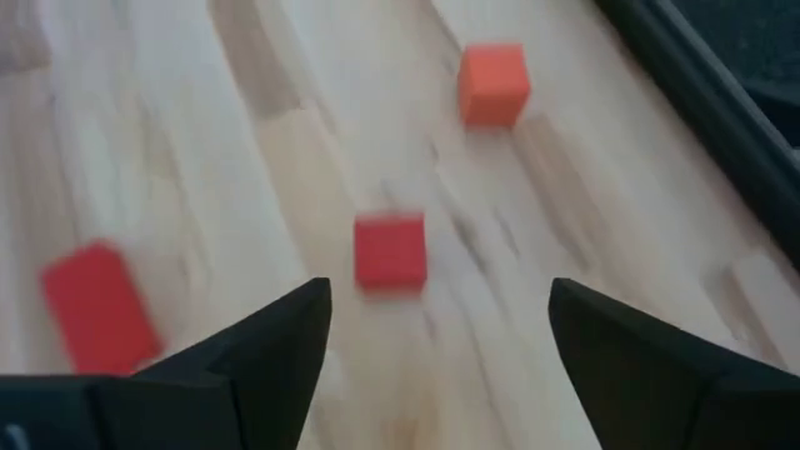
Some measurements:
**Report the distance the small orange cube at column 493, row 74 lies ahead of the fingertips along the gripper's heading.
[a] 2 inches [b] 8 inches [c] 5 inches [d] 3 inches**
[c] 5 inches

**Report the distance the red block at column 109, row 336 lies ahead of the fingertips along the gripper's heading. In inches, please. A rough figure will do.**
2 inches

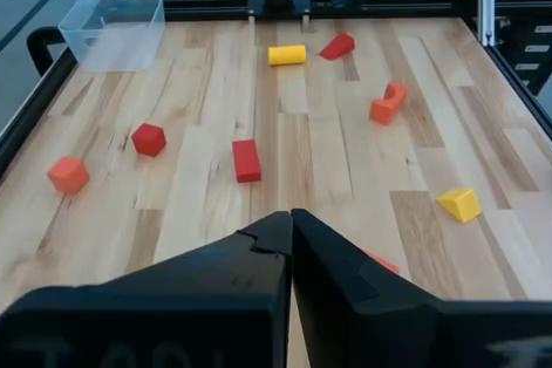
**Report the distance the orange cube at column 67, row 174 lies ahead of the fingertips along the gripper's heading.
[a] 26 inches [b] 13 inches**
[b] 13 inches

**Report the distance the red bar at column 244, row 147 lies ahead of the fingertips along the gripper's heading.
[a] 31 inches [b] 15 inches [c] 7 inches**
[b] 15 inches

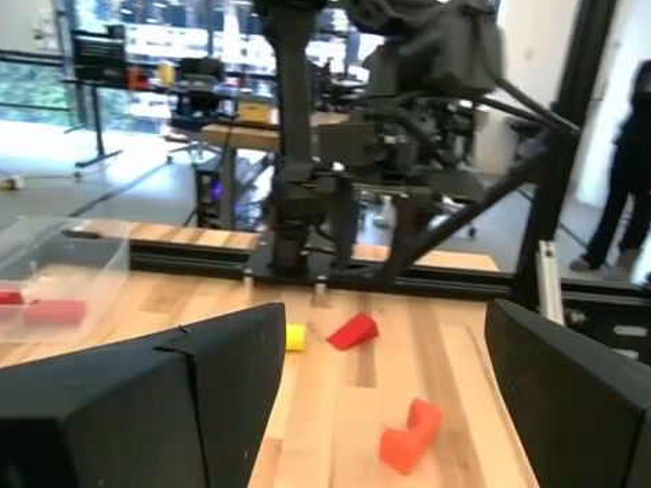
**Report the distance the small yellow block at column 299, row 333 lies ahead of the fingertips along the gripper's heading.
[a] 9 inches [b] 14 inches [c] 6 inches**
[b] 14 inches

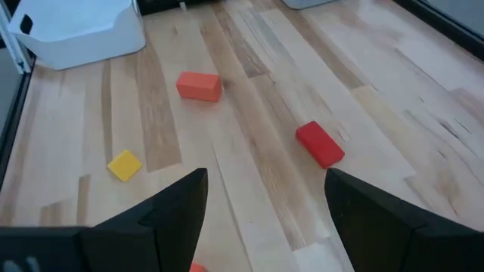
**Report the distance the orange block at column 199, row 86 lies ahead of the fingertips along the gripper's heading.
[a] 18 inches [b] 11 inches**
[b] 11 inches

